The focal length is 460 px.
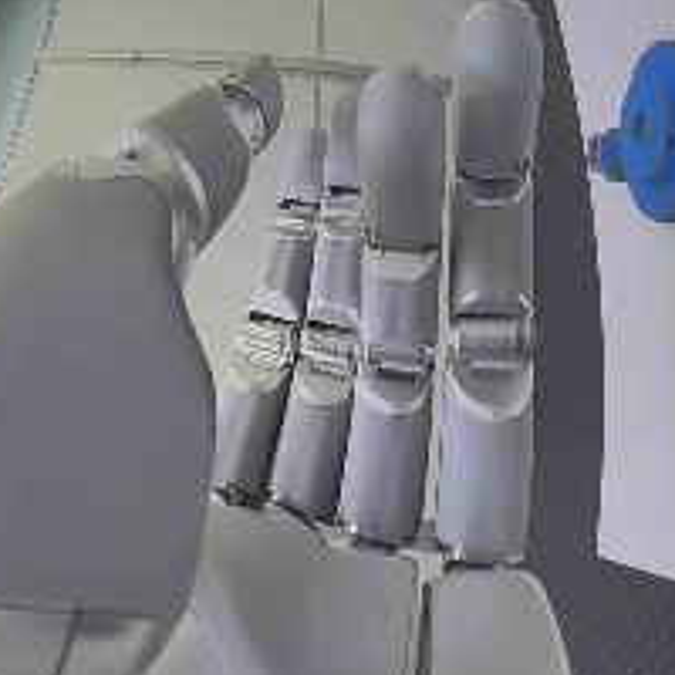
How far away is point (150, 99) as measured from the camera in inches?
41.20

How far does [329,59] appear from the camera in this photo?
109.9cm

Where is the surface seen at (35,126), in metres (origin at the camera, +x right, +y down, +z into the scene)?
(-0.831, -0.470, 1.027)

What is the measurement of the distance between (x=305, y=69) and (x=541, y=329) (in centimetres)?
95.9

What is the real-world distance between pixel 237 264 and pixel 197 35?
55.4 centimetres

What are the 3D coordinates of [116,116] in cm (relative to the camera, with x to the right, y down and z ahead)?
(-56.6, -46.7, 104.3)

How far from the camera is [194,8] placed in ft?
3.600

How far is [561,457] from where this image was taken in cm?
29.7

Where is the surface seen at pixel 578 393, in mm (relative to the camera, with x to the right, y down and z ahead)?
(151, 31, 279)

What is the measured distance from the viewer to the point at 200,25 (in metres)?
1.093

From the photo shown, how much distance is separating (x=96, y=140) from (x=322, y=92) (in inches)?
23.39

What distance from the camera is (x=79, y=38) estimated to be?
107.2cm

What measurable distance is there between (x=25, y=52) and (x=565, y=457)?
1.927 m

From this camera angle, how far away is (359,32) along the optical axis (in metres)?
1.112

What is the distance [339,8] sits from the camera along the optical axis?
1.116 m

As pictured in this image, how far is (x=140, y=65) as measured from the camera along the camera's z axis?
1070 millimetres
